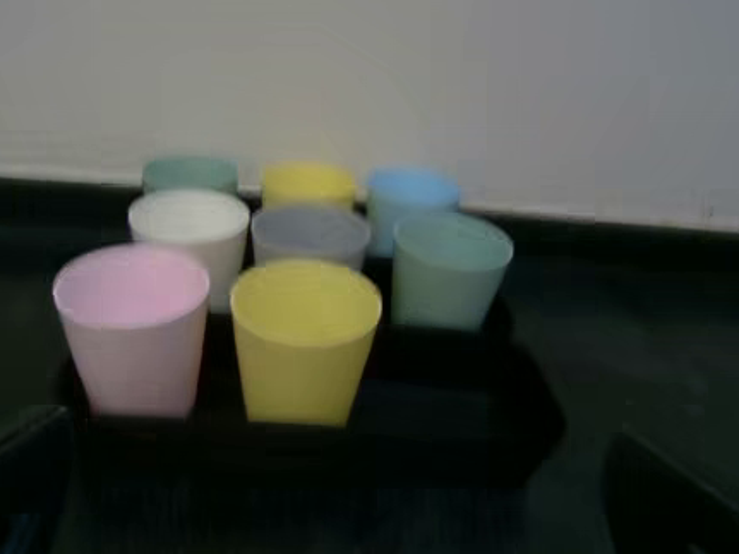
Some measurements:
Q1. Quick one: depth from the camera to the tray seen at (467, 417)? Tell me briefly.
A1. Estimated at 34.2 centimetres.

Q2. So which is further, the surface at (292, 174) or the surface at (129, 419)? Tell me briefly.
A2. The surface at (292, 174), I'd say.

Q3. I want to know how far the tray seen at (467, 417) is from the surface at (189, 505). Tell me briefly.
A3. About 16.8 centimetres, straight-line.

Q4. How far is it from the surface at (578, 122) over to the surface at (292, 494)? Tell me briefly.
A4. Best guess: 38.2 centimetres.

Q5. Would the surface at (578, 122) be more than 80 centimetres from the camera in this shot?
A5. No

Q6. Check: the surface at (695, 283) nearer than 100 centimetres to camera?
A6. Yes

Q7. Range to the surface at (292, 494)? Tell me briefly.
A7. It's roughly 27.7 centimetres from the lens.

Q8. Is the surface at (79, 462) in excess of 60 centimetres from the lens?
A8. No

